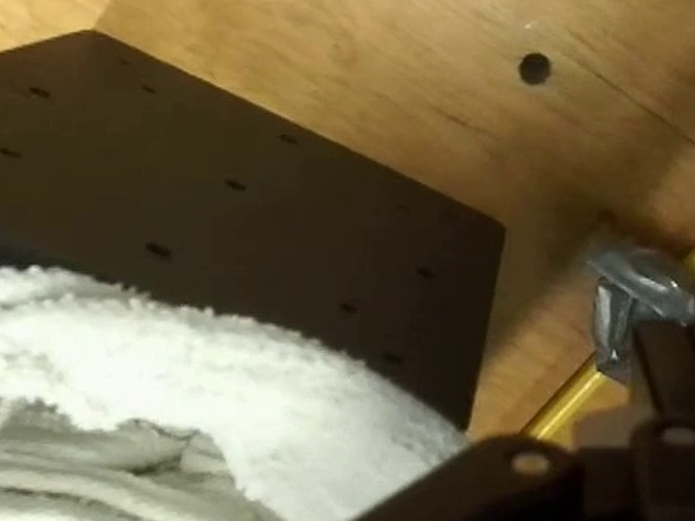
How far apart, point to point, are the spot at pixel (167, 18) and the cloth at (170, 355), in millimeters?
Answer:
about 157 mm
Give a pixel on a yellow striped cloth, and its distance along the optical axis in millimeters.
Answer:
I can't find the yellow striped cloth in this picture.
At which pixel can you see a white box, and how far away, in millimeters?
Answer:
The camera can't see the white box from here.
